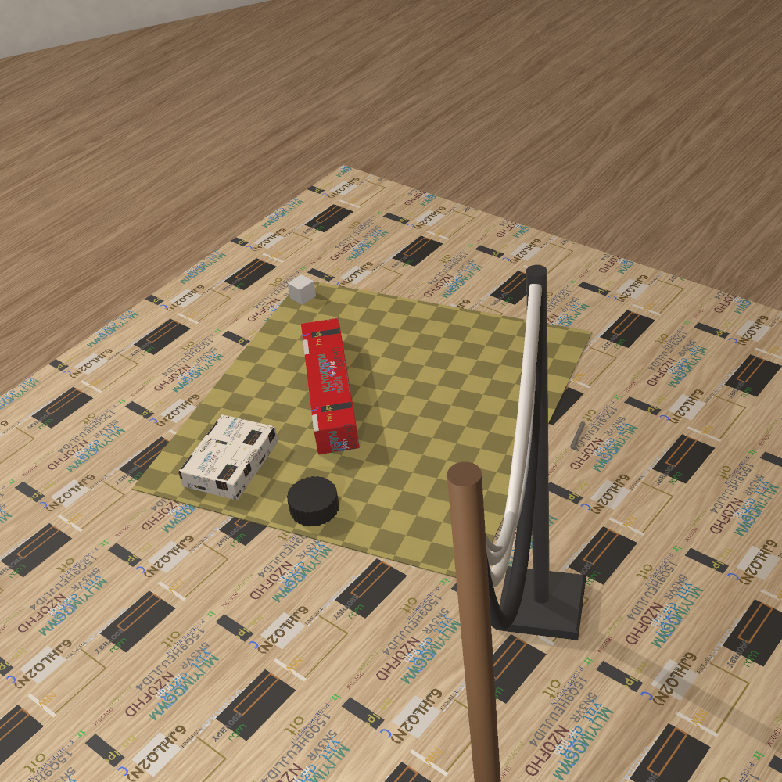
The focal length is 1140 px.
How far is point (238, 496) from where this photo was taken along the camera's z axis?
120.7 centimetres

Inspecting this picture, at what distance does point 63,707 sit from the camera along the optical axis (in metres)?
1.03

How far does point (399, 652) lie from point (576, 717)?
6.70 inches

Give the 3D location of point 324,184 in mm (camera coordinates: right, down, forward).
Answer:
(-98, -307, 1693)

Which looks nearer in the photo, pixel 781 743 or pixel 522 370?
pixel 522 370

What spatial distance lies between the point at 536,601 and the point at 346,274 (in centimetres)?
60.7

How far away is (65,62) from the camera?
12.306 feet

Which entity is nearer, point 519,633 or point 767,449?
point 519,633

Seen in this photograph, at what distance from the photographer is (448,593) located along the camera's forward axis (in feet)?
3.57

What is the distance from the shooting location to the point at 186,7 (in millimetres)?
3917

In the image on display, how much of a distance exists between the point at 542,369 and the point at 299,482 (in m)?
0.40

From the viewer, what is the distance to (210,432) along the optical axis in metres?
1.26

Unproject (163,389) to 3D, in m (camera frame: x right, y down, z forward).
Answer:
(-0.272, -0.002, 1.363)

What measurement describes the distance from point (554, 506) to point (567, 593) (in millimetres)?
125

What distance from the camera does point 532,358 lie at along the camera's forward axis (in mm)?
812

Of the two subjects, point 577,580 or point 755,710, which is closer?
point 755,710

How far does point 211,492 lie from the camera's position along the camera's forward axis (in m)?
1.22

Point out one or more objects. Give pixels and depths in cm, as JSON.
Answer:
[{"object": "block", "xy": [301, 289], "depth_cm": 145.0}]
